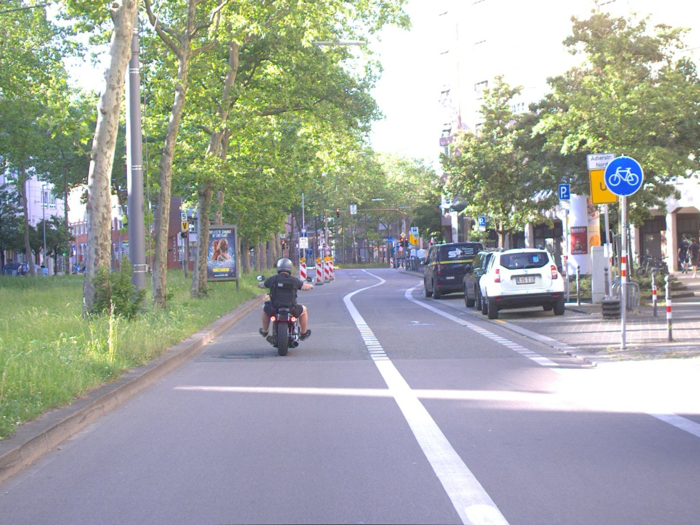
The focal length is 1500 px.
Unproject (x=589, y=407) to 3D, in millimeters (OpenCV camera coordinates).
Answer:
(2528, 1512, 15832)

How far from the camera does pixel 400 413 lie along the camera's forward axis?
15.2 meters

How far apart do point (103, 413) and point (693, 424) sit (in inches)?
221

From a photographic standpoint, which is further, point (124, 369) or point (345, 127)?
point (345, 127)

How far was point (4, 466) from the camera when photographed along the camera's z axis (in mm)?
10243

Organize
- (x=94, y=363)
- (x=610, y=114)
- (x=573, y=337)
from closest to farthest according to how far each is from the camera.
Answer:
(x=94, y=363), (x=573, y=337), (x=610, y=114)

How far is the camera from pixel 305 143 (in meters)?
66.5

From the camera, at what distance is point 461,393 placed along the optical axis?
17.5m

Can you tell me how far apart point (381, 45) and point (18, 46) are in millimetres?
17214

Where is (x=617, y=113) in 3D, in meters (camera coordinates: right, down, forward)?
(6.38, -3.53, 35.80)

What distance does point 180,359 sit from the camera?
22.0 meters

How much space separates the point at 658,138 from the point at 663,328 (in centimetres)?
747

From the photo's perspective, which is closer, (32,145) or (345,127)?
(345,127)

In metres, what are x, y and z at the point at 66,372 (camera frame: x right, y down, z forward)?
(-2.88, 1.11, 15.19)

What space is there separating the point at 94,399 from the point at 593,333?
53.7 ft

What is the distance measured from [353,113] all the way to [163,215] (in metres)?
22.3

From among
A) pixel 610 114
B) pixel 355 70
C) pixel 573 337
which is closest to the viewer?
pixel 573 337

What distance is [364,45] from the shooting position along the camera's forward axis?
46043 millimetres

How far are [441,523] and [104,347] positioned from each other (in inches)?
415

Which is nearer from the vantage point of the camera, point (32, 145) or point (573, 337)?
point (573, 337)

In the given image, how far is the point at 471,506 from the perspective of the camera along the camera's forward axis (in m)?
9.30

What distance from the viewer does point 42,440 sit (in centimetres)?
1166

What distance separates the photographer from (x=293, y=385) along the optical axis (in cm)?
1905
